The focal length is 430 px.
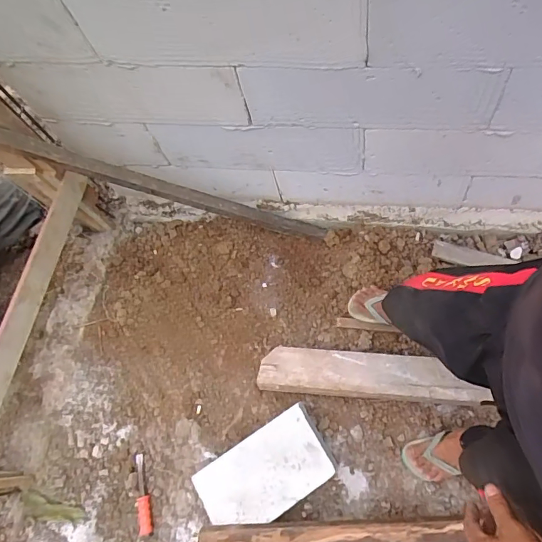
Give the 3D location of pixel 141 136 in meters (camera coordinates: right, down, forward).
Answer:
(-0.339, -0.363, 1.167)

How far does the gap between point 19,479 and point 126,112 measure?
981 millimetres

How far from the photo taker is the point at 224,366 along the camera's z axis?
1.308m

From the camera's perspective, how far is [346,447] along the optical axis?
1.195 meters

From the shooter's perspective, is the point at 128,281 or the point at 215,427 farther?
the point at 128,281

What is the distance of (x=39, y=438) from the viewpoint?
130.1cm

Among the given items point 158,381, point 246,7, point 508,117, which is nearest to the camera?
point 246,7

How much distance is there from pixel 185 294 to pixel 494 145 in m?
1.014

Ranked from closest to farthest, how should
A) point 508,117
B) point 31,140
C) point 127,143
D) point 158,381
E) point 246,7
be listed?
point 246,7 < point 508,117 < point 31,140 < point 127,143 < point 158,381

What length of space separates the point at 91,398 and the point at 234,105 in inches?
36.60

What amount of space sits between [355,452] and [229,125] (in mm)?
937

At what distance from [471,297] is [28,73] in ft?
3.422

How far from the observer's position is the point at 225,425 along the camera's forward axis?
125.8cm

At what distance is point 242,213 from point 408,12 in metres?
0.749

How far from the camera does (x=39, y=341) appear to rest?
138.5 centimetres

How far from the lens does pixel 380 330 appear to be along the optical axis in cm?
125.8

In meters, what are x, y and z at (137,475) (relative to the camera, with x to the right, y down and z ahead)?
(-0.346, 0.544, 1.259)

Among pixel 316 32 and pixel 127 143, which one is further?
pixel 127 143

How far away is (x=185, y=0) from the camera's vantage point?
2.476ft

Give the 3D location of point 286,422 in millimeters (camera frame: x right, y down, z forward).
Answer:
(48, 392, 1158)

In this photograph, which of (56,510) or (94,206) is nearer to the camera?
(56,510)

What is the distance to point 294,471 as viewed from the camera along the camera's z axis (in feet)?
3.655

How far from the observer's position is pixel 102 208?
1498 millimetres
